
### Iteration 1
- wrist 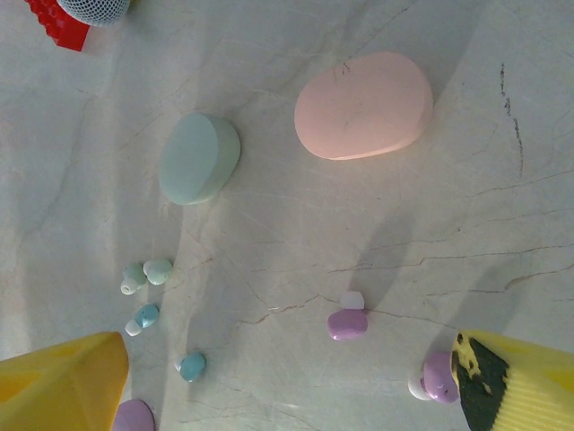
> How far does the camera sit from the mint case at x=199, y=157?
201 millimetres, roughly.

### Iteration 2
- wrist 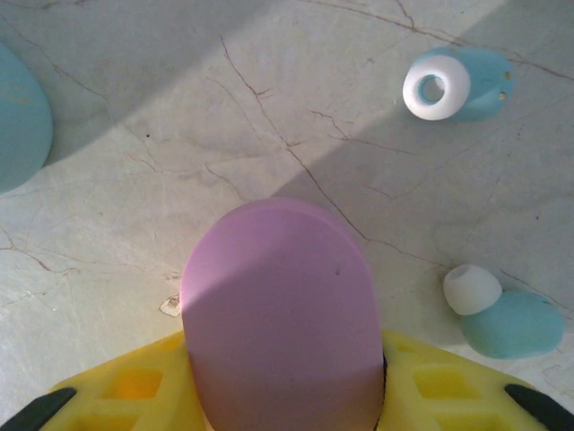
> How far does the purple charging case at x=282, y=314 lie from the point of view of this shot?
Its depth is about 70 millimetres.
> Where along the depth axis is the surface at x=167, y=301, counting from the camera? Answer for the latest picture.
About 98 millimetres from the camera.
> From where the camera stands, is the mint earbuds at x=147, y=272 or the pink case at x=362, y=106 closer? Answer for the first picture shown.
Closer: the pink case

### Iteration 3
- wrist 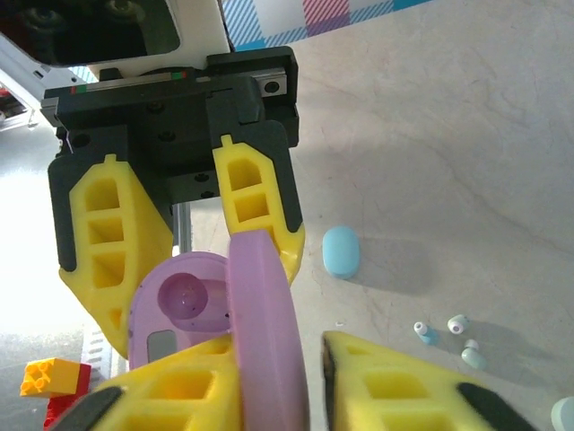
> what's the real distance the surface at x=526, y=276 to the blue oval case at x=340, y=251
roughly 195 millimetres
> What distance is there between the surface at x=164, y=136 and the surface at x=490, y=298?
~363 millimetres
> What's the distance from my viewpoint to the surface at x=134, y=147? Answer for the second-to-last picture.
91 millimetres.

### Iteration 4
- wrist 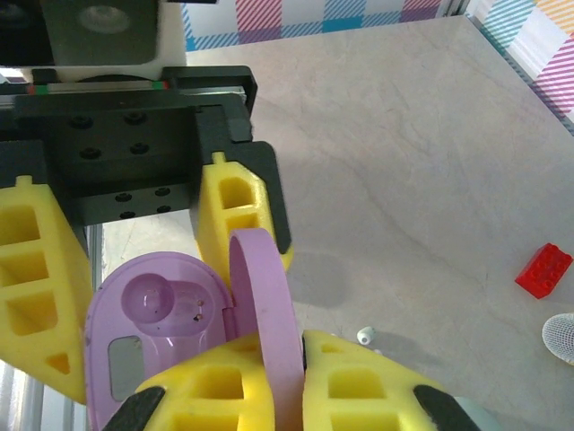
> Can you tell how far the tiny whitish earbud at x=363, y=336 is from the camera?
About 366 millimetres.
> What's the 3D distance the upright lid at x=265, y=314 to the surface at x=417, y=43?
approx 729 millimetres
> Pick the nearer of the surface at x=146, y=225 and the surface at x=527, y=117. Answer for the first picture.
The surface at x=527, y=117 is closer to the camera.
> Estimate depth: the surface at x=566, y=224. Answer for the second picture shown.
Estimated at 87 millimetres.
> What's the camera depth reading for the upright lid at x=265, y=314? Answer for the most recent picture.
69 millimetres or so.
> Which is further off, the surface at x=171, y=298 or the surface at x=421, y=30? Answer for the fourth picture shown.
The surface at x=421, y=30, by depth.
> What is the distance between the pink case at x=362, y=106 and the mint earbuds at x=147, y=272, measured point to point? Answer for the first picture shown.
Estimated: 199 millimetres.
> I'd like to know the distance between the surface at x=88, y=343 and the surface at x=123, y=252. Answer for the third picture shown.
It's about 401 millimetres.
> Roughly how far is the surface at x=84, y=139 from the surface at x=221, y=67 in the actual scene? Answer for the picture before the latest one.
roughly 56 millimetres
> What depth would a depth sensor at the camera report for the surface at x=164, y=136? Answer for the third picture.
About 139 millimetres.
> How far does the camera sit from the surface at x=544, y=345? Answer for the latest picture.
The depth is 383 millimetres.
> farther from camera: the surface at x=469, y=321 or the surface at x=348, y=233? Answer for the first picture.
Probably the surface at x=348, y=233.
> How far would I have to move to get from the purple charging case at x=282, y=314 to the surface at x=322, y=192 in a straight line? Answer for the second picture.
Around 34 millimetres, point to point.
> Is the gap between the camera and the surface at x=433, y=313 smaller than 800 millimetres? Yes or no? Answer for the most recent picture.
yes
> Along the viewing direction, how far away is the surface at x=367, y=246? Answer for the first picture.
Estimated at 179 millimetres.
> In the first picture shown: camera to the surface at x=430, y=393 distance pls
It's 157 millimetres away.
